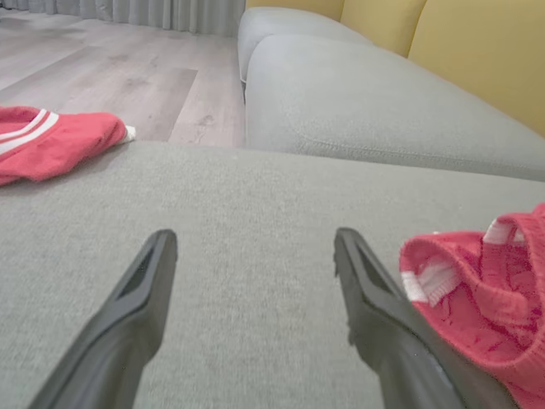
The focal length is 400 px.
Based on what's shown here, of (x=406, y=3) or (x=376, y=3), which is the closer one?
(x=406, y=3)

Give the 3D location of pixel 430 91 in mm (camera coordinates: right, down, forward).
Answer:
(353, -252, 911)

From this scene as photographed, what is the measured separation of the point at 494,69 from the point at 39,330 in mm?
1194

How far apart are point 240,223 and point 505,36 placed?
1068 mm

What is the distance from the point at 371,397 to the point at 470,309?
0.251 ft

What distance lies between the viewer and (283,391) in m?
0.194

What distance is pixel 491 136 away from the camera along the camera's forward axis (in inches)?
28.48

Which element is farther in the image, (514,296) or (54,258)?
(54,258)

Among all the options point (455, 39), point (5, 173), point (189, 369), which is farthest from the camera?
point (455, 39)

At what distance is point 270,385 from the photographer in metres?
0.196

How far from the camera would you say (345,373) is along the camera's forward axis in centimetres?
20.7

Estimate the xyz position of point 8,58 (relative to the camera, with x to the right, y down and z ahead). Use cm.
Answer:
(-135.6, -75.6, 199.5)

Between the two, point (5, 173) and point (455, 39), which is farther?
point (455, 39)

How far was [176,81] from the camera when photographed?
2044 mm

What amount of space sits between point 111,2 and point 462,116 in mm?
3453

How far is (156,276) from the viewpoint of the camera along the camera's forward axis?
8.6 centimetres

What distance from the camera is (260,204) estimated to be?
33.5 cm

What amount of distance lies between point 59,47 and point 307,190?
8.360 ft

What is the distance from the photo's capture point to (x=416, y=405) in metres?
0.065

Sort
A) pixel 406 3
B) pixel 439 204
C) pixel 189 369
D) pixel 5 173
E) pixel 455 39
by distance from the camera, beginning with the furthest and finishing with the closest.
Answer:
pixel 406 3, pixel 455 39, pixel 439 204, pixel 5 173, pixel 189 369

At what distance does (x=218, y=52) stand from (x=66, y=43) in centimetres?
99.8

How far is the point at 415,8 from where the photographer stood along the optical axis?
5.275 ft

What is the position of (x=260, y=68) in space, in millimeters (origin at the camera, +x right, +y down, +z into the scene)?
(-32, -401, 1189)
